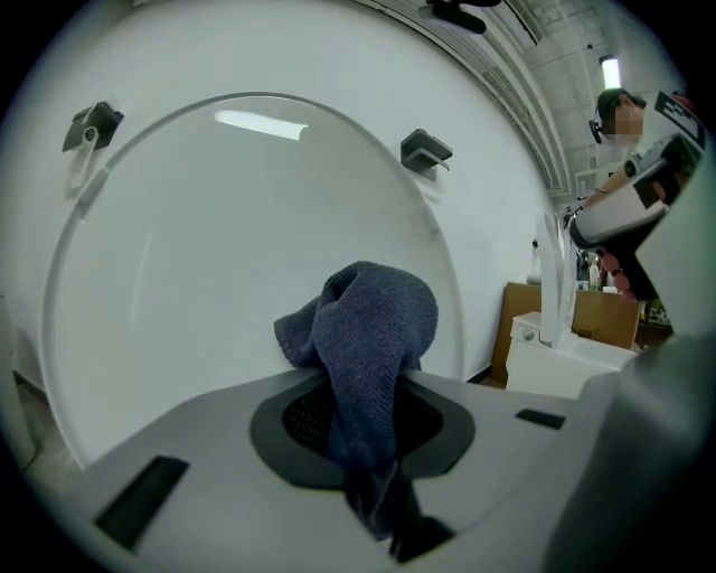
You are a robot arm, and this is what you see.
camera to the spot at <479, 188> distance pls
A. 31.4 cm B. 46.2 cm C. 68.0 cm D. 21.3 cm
C

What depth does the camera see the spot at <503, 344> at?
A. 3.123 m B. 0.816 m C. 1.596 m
B

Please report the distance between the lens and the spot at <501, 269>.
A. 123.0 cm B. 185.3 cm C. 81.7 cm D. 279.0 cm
C

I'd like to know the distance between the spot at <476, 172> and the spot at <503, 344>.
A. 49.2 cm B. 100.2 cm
B

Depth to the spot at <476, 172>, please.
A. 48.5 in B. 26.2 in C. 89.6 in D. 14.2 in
B

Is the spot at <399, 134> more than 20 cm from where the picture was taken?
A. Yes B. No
A

